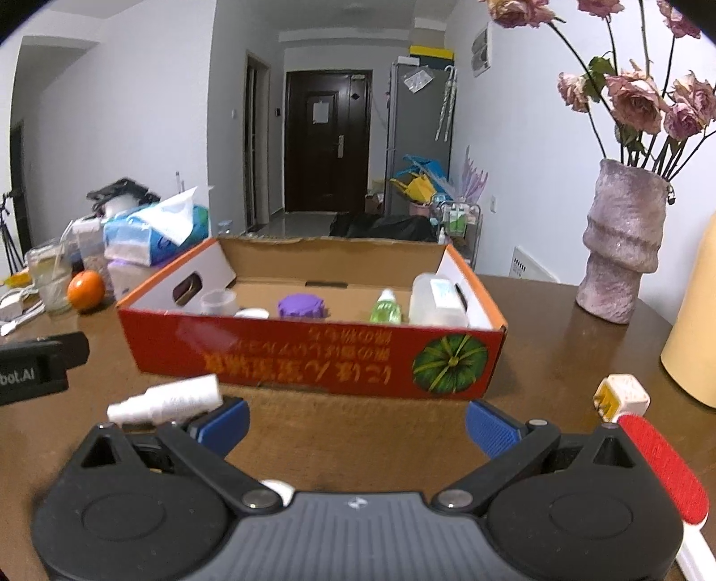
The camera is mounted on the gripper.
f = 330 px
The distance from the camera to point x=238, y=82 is 8 feet.
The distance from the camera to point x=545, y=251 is 4 feet.
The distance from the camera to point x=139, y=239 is 1 foot.
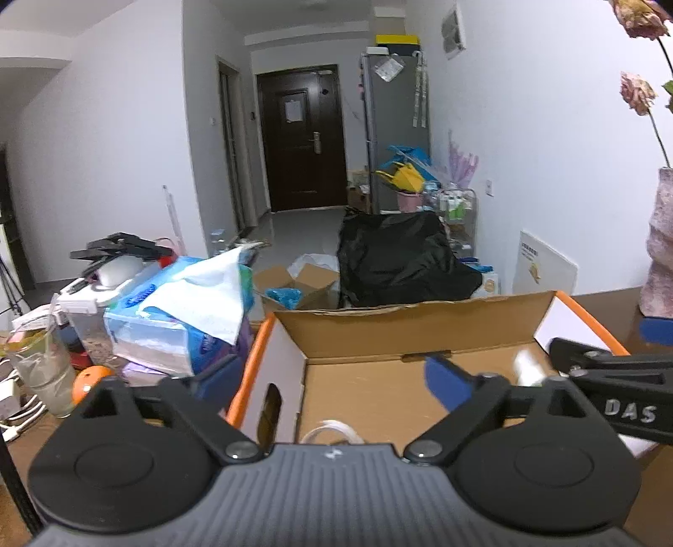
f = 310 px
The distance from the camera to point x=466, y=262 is 6 feet.
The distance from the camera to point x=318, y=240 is 10 feet.
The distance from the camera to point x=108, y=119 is 6 feet.
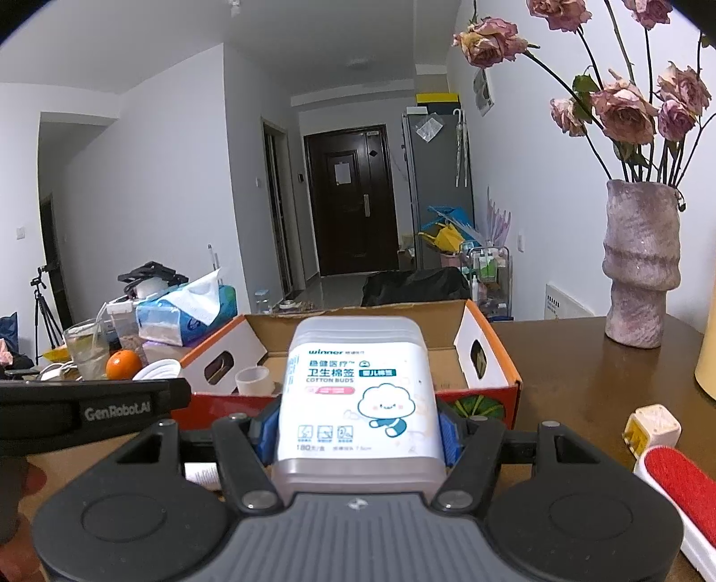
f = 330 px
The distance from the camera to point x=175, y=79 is 7 feet.
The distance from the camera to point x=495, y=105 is 5 feet.
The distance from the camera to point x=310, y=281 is 15 feet.
